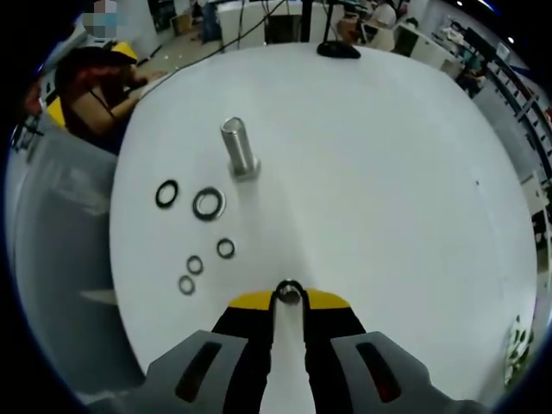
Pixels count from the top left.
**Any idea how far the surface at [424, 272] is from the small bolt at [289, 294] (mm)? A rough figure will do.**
Best guess: 148 mm.

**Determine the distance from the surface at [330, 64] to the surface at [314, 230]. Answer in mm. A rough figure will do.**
~339 mm

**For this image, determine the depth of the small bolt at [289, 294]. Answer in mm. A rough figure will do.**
About 124 mm from the camera.

